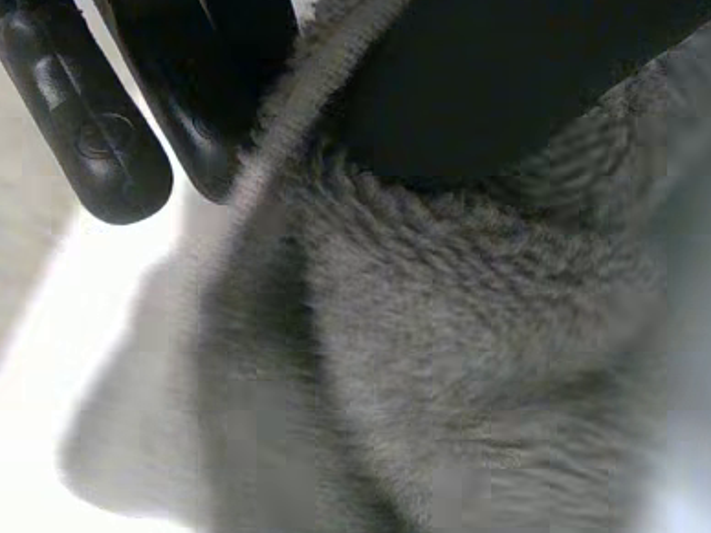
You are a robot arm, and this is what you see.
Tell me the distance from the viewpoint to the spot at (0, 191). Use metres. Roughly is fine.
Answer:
0.58 metres.
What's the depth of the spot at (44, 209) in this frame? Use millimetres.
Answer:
596 millimetres.
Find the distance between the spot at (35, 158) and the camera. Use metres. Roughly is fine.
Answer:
0.58 metres.
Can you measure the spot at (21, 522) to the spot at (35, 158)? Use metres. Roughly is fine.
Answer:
0.32 metres.
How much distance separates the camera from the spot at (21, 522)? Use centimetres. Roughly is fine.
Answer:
62 centimetres.
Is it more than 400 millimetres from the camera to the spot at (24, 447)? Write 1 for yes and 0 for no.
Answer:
1
